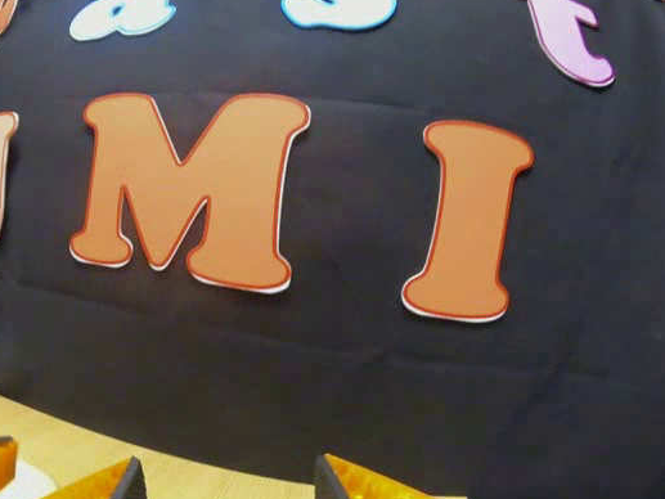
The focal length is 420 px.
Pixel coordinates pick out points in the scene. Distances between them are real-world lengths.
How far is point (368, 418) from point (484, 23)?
73.0 cm

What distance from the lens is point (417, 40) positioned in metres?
0.560

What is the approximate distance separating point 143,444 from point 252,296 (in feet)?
1.232

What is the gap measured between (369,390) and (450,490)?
0.281 m

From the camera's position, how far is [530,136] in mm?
553

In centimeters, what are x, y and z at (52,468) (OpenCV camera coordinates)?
(-41.5, 39.2, 44.5)

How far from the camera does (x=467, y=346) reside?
1.826 feet

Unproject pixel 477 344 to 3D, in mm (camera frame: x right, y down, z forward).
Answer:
(215, 145, 556)

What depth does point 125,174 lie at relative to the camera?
560mm

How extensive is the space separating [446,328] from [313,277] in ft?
0.673

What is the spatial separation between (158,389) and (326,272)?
1.117 ft

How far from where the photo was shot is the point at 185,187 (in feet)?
1.831

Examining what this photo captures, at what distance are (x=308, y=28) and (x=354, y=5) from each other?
0.096 meters

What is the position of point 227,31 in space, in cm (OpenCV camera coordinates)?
(-14.3, -40.6, 57.1)

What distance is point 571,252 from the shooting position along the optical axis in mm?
550

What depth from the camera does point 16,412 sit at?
0.559m

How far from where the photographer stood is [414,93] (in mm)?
557

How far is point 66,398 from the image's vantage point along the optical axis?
1.914ft
